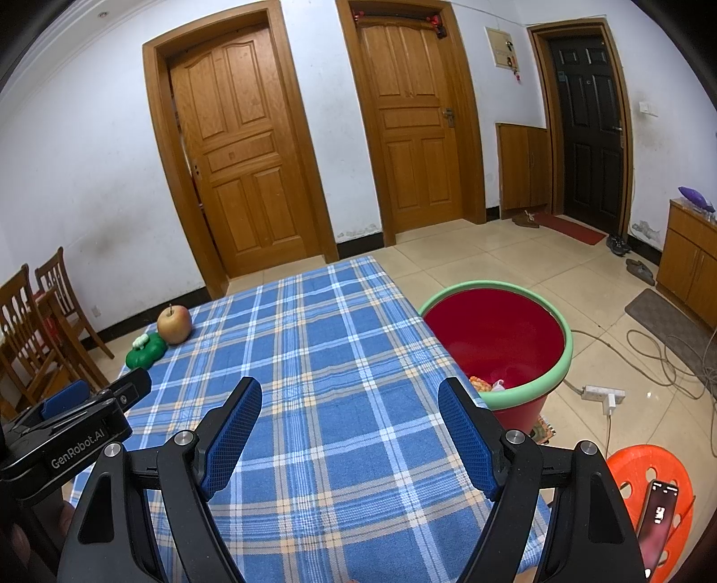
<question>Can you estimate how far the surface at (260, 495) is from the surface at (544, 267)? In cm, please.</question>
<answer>179.5 centimetres</answer>
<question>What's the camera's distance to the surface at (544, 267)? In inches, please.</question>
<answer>55.2 inches</answer>
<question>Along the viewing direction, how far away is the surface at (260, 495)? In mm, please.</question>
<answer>194 millimetres</answer>
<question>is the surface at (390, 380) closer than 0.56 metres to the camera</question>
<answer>yes</answer>
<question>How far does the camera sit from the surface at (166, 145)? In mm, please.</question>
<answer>1224 millimetres</answer>
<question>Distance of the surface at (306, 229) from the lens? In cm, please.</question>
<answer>200.1 centimetres</answer>
